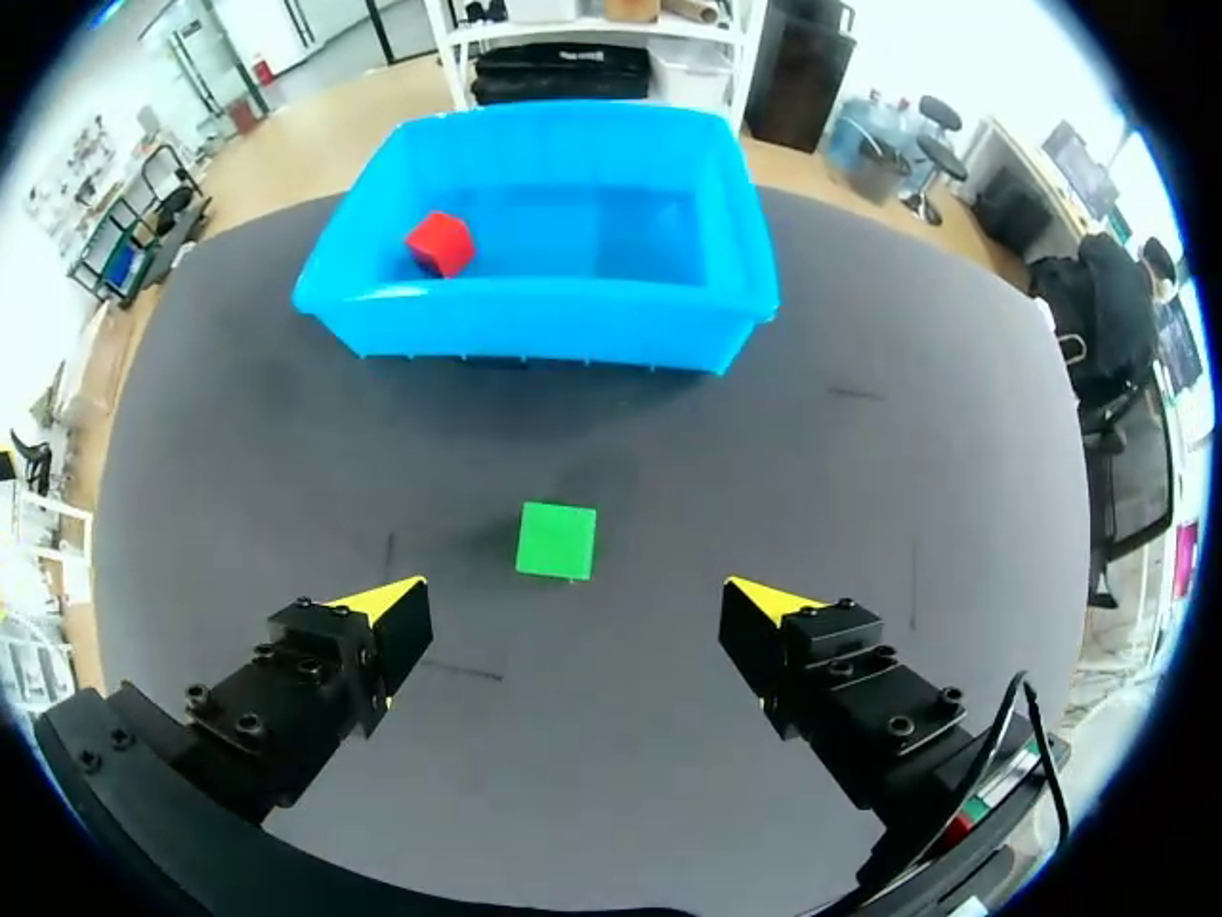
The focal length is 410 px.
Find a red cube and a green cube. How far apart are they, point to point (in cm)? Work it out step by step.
Red cube: at (442, 243), depth ≈ 20.6 cm
Green cube: at (558, 539), depth ≈ 16.2 cm
Difference in the image plane ≈ 17.4 cm
Depth difference = 20.6 − 16.2 = 4.4 cm
Total distance = √(difference in the image plane² + depth difference²) = √(17.4² + 4.4²) = 17.9 cm
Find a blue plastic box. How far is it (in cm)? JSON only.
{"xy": [554, 316], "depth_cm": 16.9}
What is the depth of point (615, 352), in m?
0.199
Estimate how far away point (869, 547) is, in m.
0.180
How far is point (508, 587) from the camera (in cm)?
18.3
